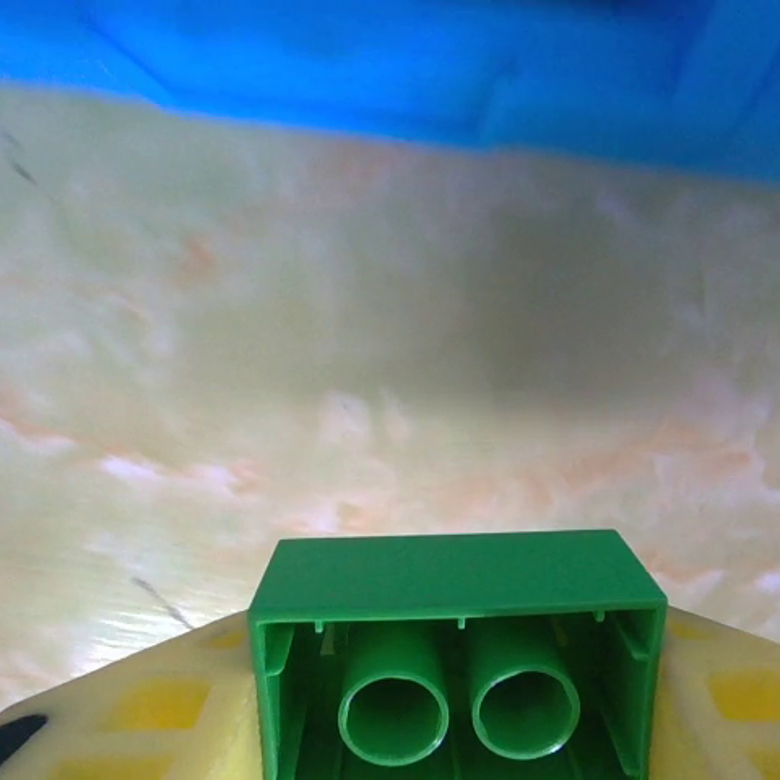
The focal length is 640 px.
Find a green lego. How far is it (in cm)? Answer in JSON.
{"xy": [476, 657], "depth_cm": 8.1}
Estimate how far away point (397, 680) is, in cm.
8.6
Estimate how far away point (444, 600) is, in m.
0.07
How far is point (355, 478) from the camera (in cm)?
16.7
